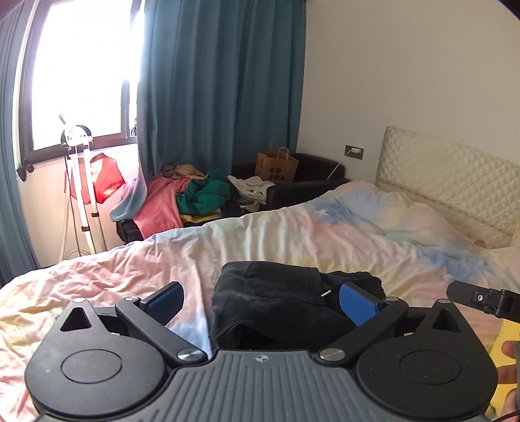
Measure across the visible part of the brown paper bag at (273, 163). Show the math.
Real size ≈ 32.9 cm
Opposite edges: (256, 161), (297, 167)
Size in pixels = √((297 − 256)² + (167 − 161)²) = 41 px
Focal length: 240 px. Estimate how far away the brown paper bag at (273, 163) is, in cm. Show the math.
Distance from the camera = focal length × real size / size in pixels = 240 × 32.9 / 41 = 192.6 cm
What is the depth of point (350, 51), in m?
1.380
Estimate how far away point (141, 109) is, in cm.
123.9
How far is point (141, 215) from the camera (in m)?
1.285
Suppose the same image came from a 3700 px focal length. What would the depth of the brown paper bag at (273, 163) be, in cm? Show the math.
Distance from the camera = focal length × real size / size in pixels = 3700 × 32.9 / 41 = 2969.0 cm
